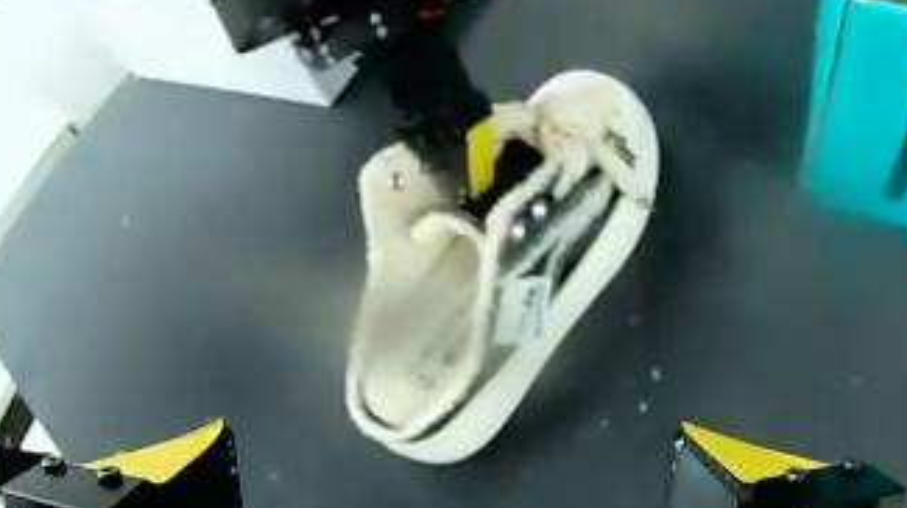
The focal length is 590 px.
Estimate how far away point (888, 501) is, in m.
0.064
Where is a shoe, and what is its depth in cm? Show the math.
Location: (570, 235)
Edge pixels: (368, 166), (576, 321)
Span in pixels = sqrt((576 - 368)^2 + (321 - 166)^2) = 259 px
True span: about 13.8 cm
Distance from the camera = focal length * true span / span in pixels = 590 * 13.8 / 259 = 31.4 cm
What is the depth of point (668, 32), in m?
0.431
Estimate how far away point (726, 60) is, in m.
0.398
